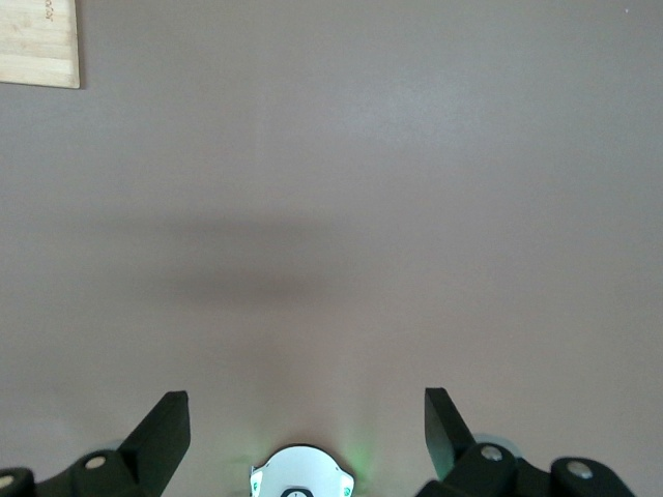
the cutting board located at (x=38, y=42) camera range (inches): 22
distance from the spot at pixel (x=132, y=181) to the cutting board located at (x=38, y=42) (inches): 9
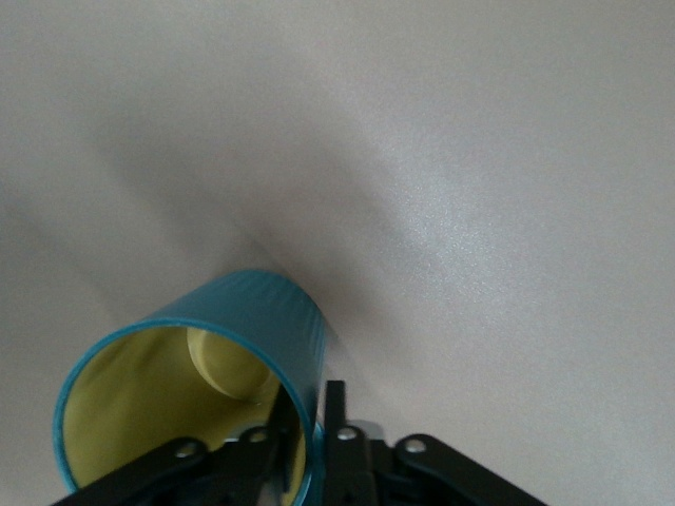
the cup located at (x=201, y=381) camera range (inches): 8
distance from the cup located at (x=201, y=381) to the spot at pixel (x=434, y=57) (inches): 8
